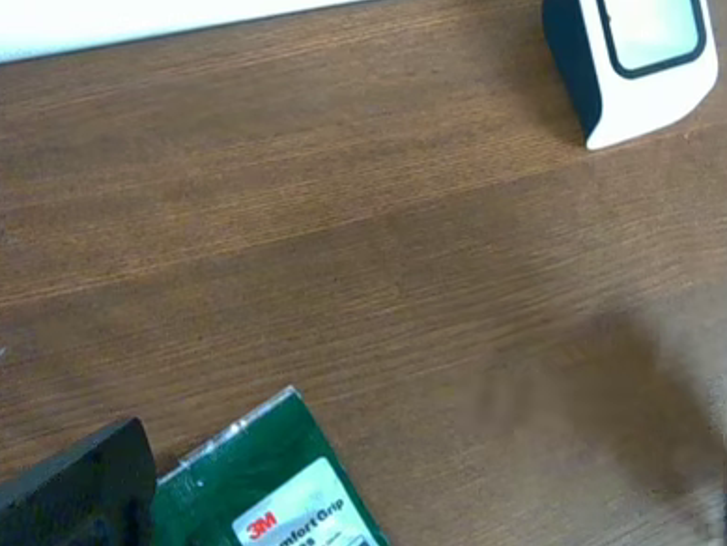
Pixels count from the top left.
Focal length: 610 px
> Looking at the wrist feed, should the fingers be moved up or down to point at the green glove package @ <256, 505>? Answer in a sentence.
For pointing at the green glove package @ <256, 505>, the required shift in the wrist image is down.
> How far ahead along the tool axis is the green glove package @ <256, 505> from the TCP? [cm] Answer in a sentence.
Looking down the gripper's axis, the fingertips are behind the green glove package @ <256, 505> by 16.3 centimeters.
> To center the gripper on the green glove package @ <256, 505>, go left or right? Answer in a sentence.
Relative to the end effector, the green glove package @ <256, 505> falls on the left.
